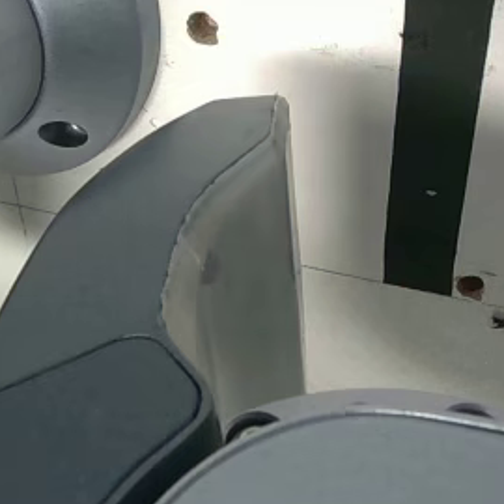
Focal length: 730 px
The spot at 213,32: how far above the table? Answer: It's 0 millimetres up.
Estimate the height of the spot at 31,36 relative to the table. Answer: Its height is 26 millimetres.
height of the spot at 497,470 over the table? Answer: Its height is 129 millimetres.
